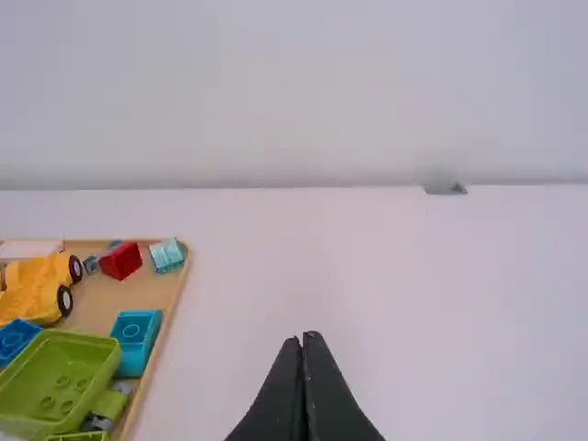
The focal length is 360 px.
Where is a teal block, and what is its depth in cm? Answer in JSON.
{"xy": [137, 339], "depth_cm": 29.4}
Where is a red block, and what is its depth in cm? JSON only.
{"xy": [121, 262], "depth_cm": 37.5}
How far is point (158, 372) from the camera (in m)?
0.29
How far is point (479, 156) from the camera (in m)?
0.58
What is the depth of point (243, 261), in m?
0.41
